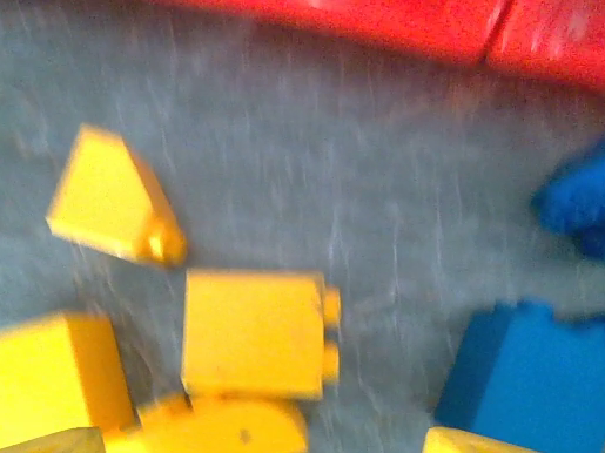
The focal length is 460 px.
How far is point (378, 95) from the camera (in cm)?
16.2
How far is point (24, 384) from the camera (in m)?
0.131
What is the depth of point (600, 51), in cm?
12.3
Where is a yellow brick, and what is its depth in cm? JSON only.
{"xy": [111, 205], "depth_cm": 13.4}
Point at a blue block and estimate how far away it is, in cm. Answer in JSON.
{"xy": [536, 381], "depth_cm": 11.9}
